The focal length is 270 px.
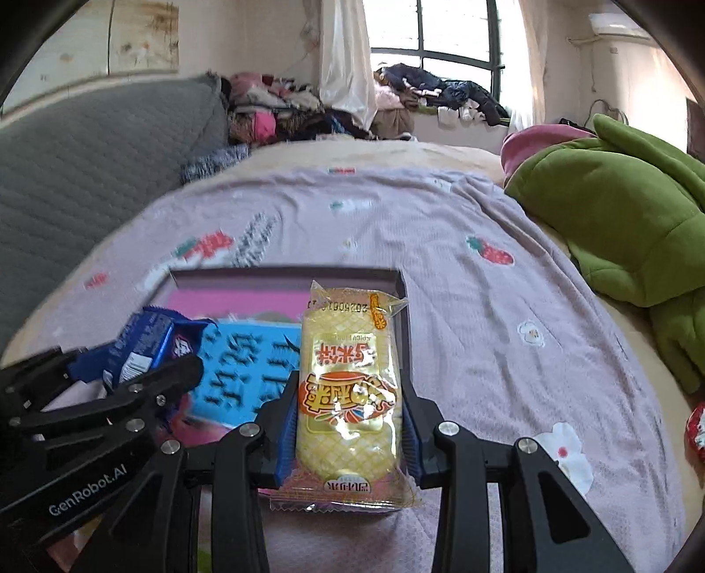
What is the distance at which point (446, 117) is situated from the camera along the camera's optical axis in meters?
1.900

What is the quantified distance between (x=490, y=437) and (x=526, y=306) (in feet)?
0.557

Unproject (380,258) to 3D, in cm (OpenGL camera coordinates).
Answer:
(4.0, 6.5, -34.5)

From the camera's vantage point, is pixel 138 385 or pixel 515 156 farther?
pixel 515 156

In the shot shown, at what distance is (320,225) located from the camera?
0.419 metres

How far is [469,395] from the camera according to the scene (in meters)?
0.203

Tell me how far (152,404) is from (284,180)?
2.096 feet

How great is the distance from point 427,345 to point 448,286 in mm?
93

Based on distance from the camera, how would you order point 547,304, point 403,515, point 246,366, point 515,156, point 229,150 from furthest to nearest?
point 229,150, point 515,156, point 547,304, point 246,366, point 403,515

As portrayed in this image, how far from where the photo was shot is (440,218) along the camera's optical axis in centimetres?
41.6

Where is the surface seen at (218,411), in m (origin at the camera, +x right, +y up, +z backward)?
(-0.112, -0.088, -0.199)

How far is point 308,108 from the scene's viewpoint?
4.650 ft

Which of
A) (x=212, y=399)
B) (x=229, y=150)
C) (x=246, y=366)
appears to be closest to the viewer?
(x=212, y=399)

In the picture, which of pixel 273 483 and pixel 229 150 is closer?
pixel 273 483

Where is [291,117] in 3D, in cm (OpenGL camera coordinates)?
(-36.7, 120.2, -136.1)

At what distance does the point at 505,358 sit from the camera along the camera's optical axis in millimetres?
223

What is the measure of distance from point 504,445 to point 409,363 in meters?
0.131

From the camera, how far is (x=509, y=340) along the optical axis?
235 mm

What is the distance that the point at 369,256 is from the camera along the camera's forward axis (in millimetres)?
349

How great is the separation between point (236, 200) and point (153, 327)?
517 mm

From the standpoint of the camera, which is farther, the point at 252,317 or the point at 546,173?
the point at 546,173

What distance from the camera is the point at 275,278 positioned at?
0.302 m

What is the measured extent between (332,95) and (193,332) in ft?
7.330
